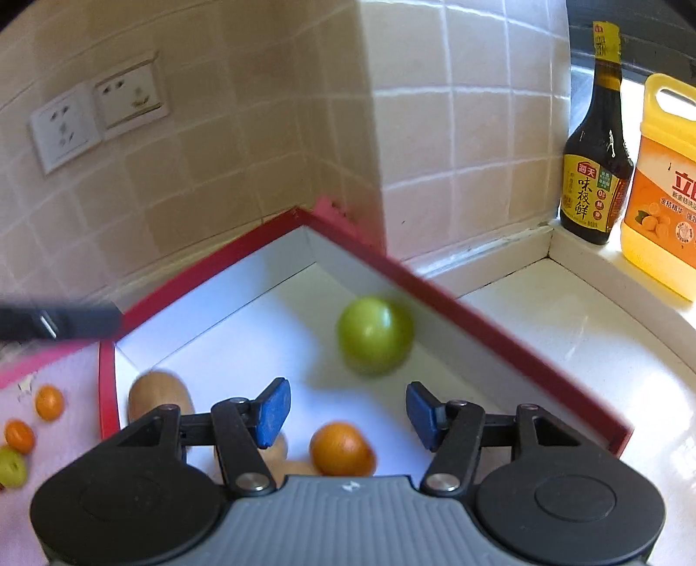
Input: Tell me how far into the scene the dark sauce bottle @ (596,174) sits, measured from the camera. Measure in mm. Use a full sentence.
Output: From the lens, the dark sauce bottle @ (596,174) is about 256mm away.
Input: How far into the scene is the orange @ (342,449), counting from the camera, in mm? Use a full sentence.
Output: From the lens, the orange @ (342,449) is about 154mm away.
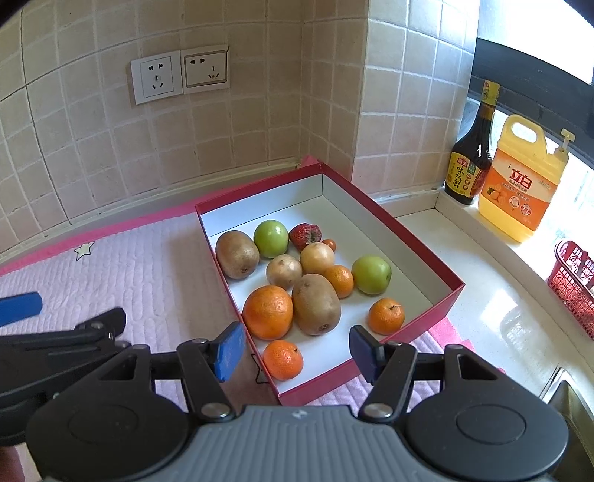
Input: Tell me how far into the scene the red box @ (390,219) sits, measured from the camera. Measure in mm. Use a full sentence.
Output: From the lens, the red box @ (390,219) is about 340mm away.
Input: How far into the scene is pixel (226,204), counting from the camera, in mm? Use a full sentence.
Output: From the lens, pixel (226,204) is about 411mm away.
